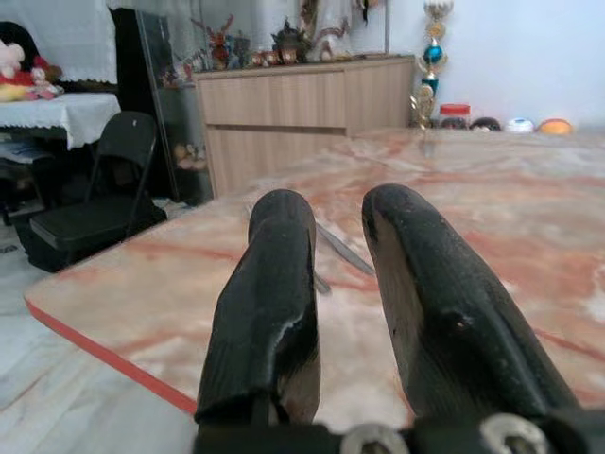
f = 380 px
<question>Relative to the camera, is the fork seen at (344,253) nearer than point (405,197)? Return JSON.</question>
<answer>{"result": false}</answer>
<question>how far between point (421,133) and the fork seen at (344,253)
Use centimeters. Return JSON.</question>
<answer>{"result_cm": 59.2}</answer>
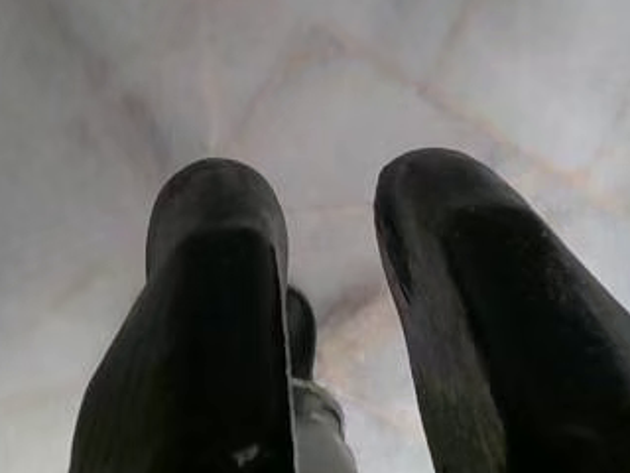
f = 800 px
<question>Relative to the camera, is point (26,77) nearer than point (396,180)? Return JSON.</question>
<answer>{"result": false}</answer>
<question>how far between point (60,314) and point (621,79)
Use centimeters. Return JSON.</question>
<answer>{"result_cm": 48.7}</answer>
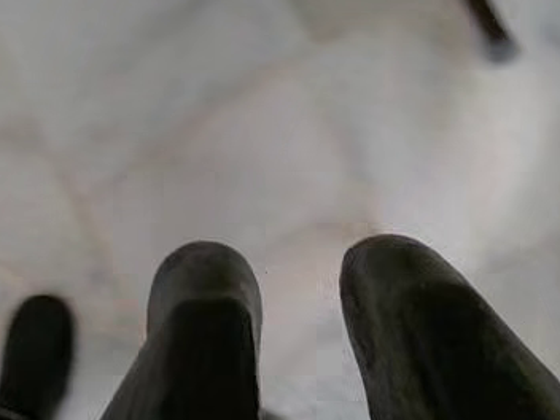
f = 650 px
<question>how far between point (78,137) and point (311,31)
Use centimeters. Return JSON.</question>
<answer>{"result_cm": 26.0}</answer>
